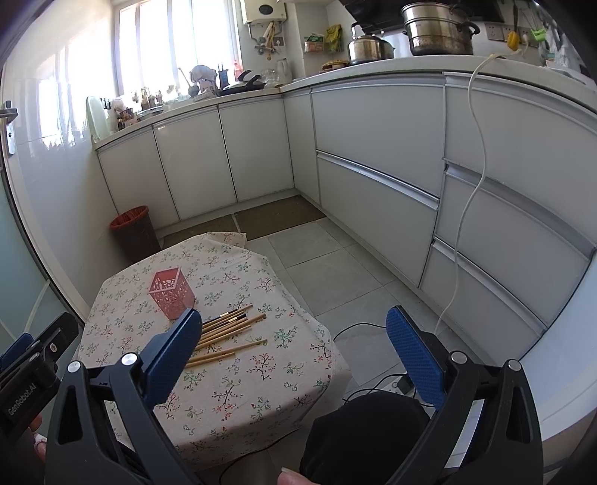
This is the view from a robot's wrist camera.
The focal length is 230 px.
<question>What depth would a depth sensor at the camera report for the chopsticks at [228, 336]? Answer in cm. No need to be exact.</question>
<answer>44 centimeters.</answer>
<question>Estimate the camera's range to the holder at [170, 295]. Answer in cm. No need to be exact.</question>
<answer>44 centimeters.</answer>
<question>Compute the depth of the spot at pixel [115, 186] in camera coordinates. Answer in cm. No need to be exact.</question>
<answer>107 centimeters.</answer>
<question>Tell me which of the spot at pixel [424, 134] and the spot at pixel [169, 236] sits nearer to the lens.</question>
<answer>The spot at pixel [424, 134].</answer>
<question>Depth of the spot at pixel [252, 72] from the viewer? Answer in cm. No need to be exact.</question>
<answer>123 centimeters.</answer>
